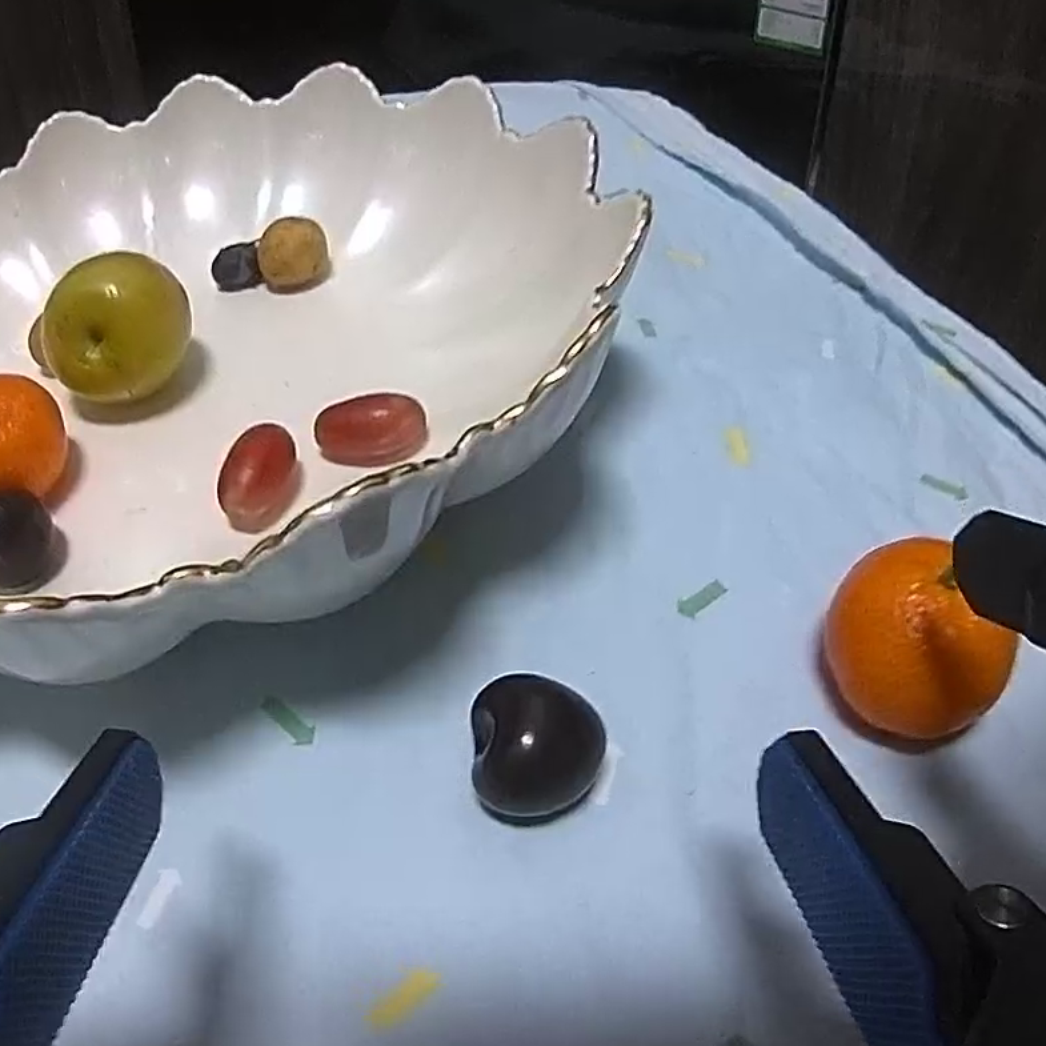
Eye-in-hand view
### For the dark heart-shaped fruit seen at (537,736) and the green plum-like fruit seen at (116,327) to be equally far from the camera by moving only the dark heart-shaped fruit seen at (537,736), should the dark heart-shaped fruit seen at (537,736) go away from the camera or toward the camera?
Away from the camera.

### Reading the picture downward from its upper edge, which comes last, the green plum-like fruit seen at (116,327) or the dark heart-shaped fruit seen at (537,736)?
The dark heart-shaped fruit.

### Working right-to-left across the frame, which of the dark heart-shaped fruit seen at (537,736) and the green plum-like fruit seen at (116,327) gets handled last, the green plum-like fruit seen at (116,327) or the dark heart-shaped fruit seen at (537,736)?
The green plum-like fruit.

### If y increases upward from the bottom of the image, is the y of the dark heart-shaped fruit seen at (537,736) minus the y of the green plum-like fruit seen at (116,327) positive or negative?
Negative.

### Cutting a taut straight cable from the camera to each object, which object, the green plum-like fruit seen at (116,327) or the dark heart-shaped fruit seen at (537,736), gets the longer cable?
The green plum-like fruit.

### If the green plum-like fruit seen at (116,327) were slid sideways to the farther side edge of the photo, which edge would it reach, left or right?
Right.

